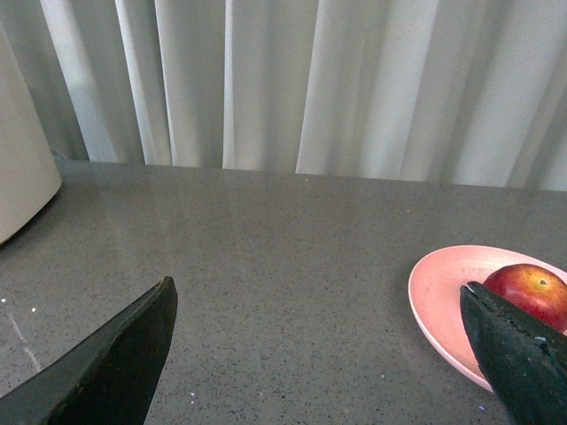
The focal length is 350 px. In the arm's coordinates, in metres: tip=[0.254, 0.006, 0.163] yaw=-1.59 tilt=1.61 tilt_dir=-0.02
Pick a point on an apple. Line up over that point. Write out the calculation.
Apple: at (530, 287)
Going straight down, the gripper lands: below the image
Offset right in the image ≈ 0.238 m
Offset up in the image ≈ 0.193 m
Image right, in the arm's axes = (cos(yaw), sin(yaw)) = (cos(-1.59), sin(-1.59)) = (-0.019, -1.000)
Image up, in the arm's axes = (-sin(yaw), cos(yaw)) = (1.000, -0.019)
Move = offset right × image right + offset up × image up = 0.238 × (-0.019, -1.000) + 0.193 × (1.000, -0.019) = (0.188, -0.242) m
New position = tip + move = (0.254, 0.006) + (0.188, -0.242) = (0.442, -0.236) m
Distance to move = √(0.188² + (-0.242)²) = 0.306 m
Lined up already (within 0.02 m)? 0.306 ≥ 0.02, so no
